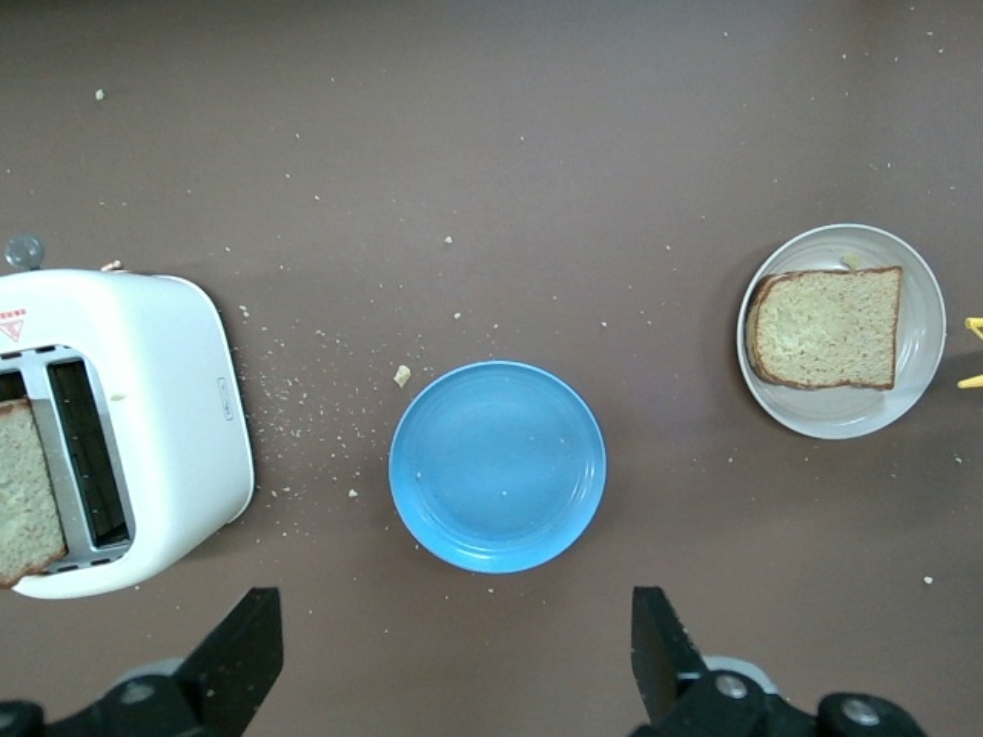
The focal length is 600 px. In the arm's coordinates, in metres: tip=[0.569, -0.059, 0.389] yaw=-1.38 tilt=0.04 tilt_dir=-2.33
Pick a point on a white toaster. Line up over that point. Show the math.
White toaster: at (117, 356)
Spot straight below the gripper: (475, 392)
Gap right in the picture ~ -0.231 m
Gap up in the picture ~ 0.051 m
Picture right, in the arm's axes = (cos(yaw), sin(yaw)) = (cos(-1.38), sin(-1.38)) = (0.190, -0.982)
Picture up, in the arm's axes = (-sin(yaw), cos(yaw)) = (0.982, 0.190)
Move = gap right * picture right + gap up * picture up = -0.231 * (0.190, -0.982) + 0.051 * (0.982, 0.190) = (0.006, 0.237) m
New position = tip + move = (0.569, -0.059) + (0.006, 0.237) = (0.575, 0.178) m
Length of the move = sqrt(0.006**2 + 0.237**2) = 0.237 m
Lined up already (within 0.02 m)? 0.237 >= 0.02, so no
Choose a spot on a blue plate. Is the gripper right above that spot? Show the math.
Blue plate: at (496, 459)
Spot straight below the gripper: (475, 392)
Gap right in the picture ~ 0.018 m
Gap up in the picture ~ -0.066 m
Picture right, in the arm's axes = (cos(yaw), sin(yaw)) = (cos(-1.38), sin(-1.38)) = (0.190, -0.982)
Picture up, in the arm's axes = (-sin(yaw), cos(yaw)) = (0.982, 0.190)
Move = gap right * picture right + gap up * picture up = 0.018 * (0.190, -0.982) + (-0.066) * (0.982, 0.190) = (-0.061, -0.030) m
New position = tip + move = (0.569, -0.059) + (-0.061, -0.030) = (0.508, -0.089) m
Length of the move = sqrt((-0.061)**2 + (-0.030)**2) = 0.068 m
Lined up (within 0.02 m)? 0.068 >= 0.02, so no
